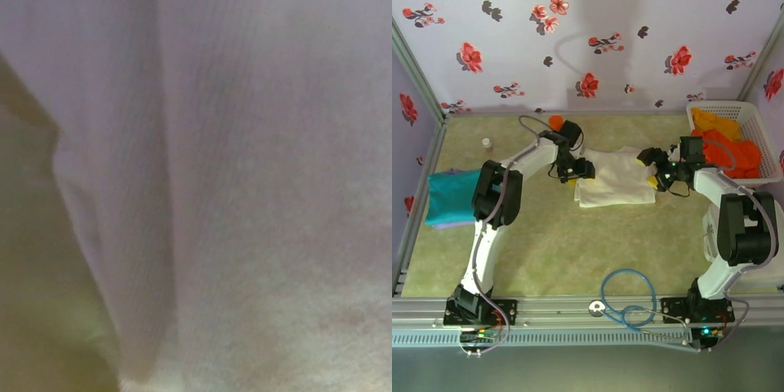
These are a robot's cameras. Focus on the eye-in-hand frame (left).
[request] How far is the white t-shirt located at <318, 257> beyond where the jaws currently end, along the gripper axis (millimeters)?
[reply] 10mm
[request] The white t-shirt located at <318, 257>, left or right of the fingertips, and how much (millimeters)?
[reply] right: 12mm
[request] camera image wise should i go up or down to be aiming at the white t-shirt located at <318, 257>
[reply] up
